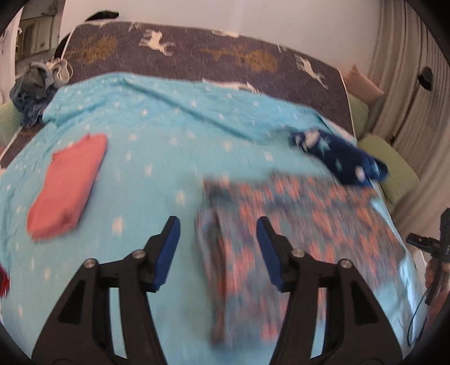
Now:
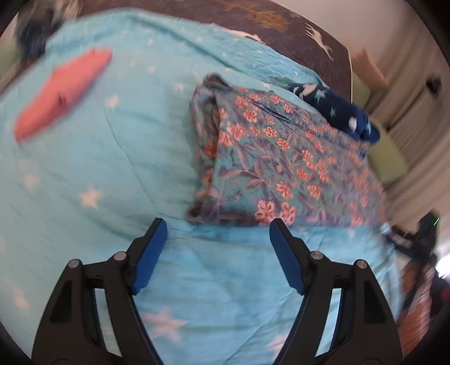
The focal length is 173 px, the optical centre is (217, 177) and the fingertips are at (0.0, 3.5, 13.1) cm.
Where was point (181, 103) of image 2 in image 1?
[186, 223]
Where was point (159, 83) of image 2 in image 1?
[160, 194]
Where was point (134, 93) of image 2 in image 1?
[137, 212]
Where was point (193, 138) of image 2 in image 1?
[204, 280]
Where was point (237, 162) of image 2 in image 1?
[243, 299]
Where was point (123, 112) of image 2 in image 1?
[130, 242]
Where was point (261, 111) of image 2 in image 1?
[266, 213]
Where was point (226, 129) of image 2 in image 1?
[232, 267]
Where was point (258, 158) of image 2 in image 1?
[264, 288]
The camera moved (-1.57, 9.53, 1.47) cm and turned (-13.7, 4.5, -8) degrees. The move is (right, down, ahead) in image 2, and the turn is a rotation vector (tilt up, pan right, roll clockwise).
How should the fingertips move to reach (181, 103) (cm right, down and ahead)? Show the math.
Match in image 1: (186, 223)
Lens distortion: too large to triangulate
Estimated depth ≈ 20.1 cm
Right of the camera ≈ -4.6 cm
Down from the camera ≈ -9.4 cm
Offset = (right, down, depth) − fingertips = (-4.6, -9.4, 20.1) − (0.0, 3.5, 13.1) = (-4.6, -12.9, 7.0) cm
Between the fingers? no
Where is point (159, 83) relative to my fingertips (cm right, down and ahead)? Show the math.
Match in image 1: (160, 194)
Lens distortion: too large to triangulate
Estimated depth ≈ 21.8 cm
Right of the camera ≈ -8.5 cm
Down from the camera ≈ -13.9 cm
Offset = (right, down, depth) − fingertips = (-8.5, -13.9, 21.8) − (0.0, 3.5, 13.1) = (-8.5, -17.4, 8.7) cm
Between the fingers? no
